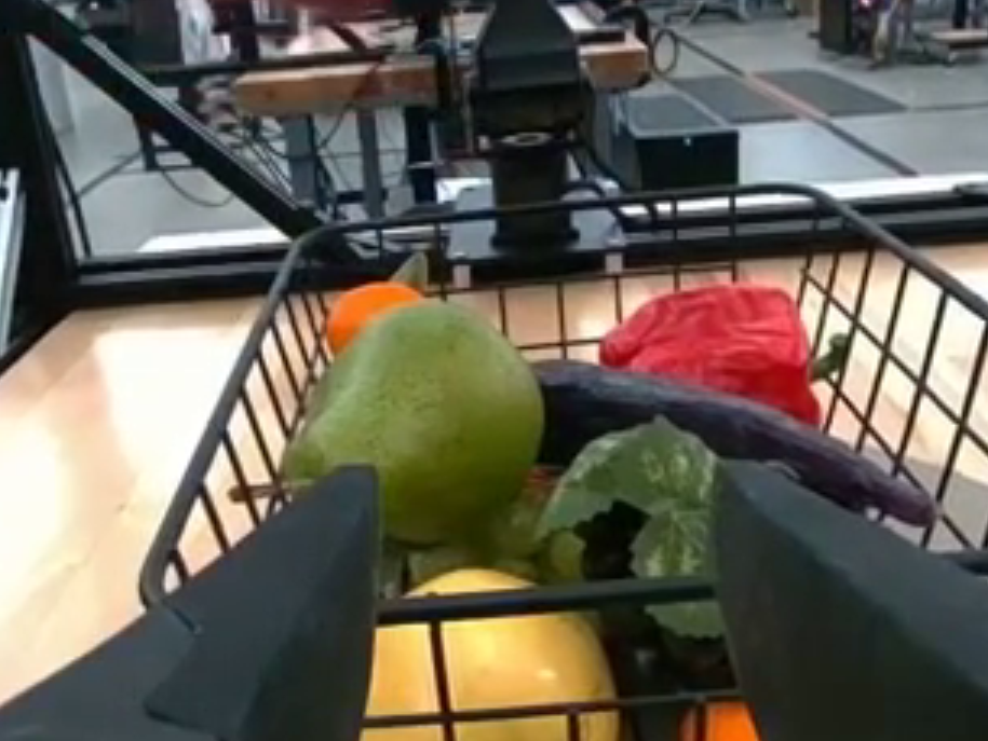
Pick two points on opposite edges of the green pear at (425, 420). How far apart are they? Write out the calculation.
Real size ≈ 7.0 cm
Endpoints: (329, 370), (527, 474)
Size in pixels = √((527 − 329)² + (474 − 370)²) = 224 px
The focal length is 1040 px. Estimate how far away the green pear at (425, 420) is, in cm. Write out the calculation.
Depth = focal length × real size / size in pixels = 1040 × 7.0 / 224 = 32.5 cm
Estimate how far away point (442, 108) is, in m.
2.179
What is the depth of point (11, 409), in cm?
63.4
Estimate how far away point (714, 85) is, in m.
5.597
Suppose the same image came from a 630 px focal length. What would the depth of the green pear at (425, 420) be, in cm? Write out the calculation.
Depth = focal length × real size / size in pixels = 630 × 7.0 / 224 = 19.7 cm
